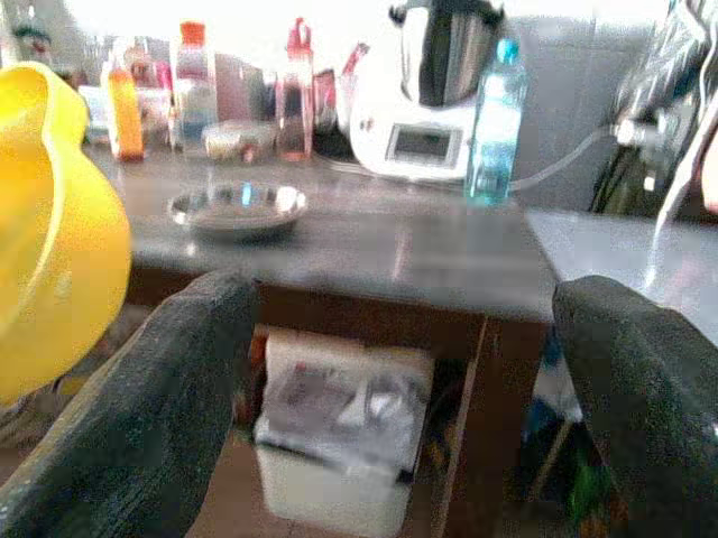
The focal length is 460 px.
[request] I'm trying to figure out if the spot at 512,265 or the spot at 502,215 is closer to the camera. Which? Answer in a sentence.
[reply] The spot at 512,265 is the nearer one.
[request] Compute the depth of the spot at 460,138 in camera coordinates. (Unit: centimetres) Answer in a sentence.
[reply] The depth is 77.9 cm.
[request] Identify whichever of the spot at 435,138 and the spot at 272,29 lies farther from the camera. Tell me briefly.
[reply] Farther: the spot at 272,29
[request] the depth at the spot at 176,249? (Unit: centimetres) Answer in a sentence.
[reply] Its depth is about 47.8 cm.
[request] Say whether the spot at 383,148 is located less than 100 cm from the camera that shot this.
[reply] yes
[request] How far does the spot at 502,215 sit from the spot at 272,29? (Unit: centimetres) Tell me briefly.
[reply] roughly 68.5 cm
[request] For the log: distance between the spot at 176,249 and the spot at 512,265? (Unit: centimetres) Answer in a sentence.
[reply] They're about 35.6 cm apart.
